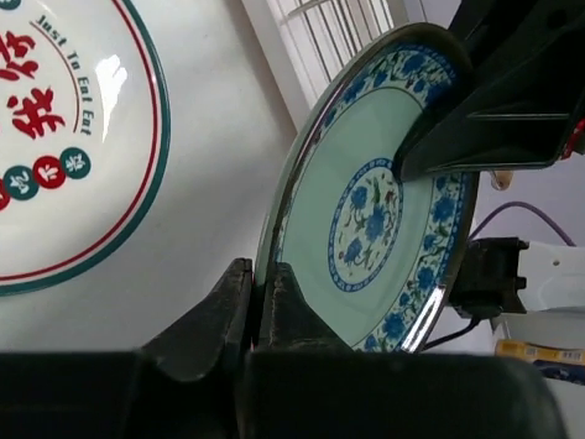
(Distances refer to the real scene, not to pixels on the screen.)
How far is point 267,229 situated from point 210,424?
0.223ft

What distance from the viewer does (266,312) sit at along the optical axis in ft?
0.332

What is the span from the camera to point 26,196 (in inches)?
9.84

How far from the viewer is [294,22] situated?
0.462 metres

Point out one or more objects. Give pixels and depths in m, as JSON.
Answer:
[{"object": "white lettered plate", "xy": [4, 102], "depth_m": 0.244}]

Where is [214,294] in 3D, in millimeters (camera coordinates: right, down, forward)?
(-18, 17, 112)

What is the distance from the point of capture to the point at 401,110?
0.595ft

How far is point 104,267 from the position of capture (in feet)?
0.988

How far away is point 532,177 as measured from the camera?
79.1cm

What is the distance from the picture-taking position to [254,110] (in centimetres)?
42.4

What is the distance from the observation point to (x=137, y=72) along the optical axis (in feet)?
0.980

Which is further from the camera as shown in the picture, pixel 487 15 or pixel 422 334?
pixel 422 334

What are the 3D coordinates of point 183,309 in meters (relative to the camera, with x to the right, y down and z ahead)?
(-0.079, 0.065, 0.349)

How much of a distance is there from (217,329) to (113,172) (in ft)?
0.733

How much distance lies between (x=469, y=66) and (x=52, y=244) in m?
0.218

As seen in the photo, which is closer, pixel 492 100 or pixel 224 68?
pixel 492 100

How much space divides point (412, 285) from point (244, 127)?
0.231 meters

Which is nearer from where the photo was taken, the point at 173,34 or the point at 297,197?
the point at 297,197
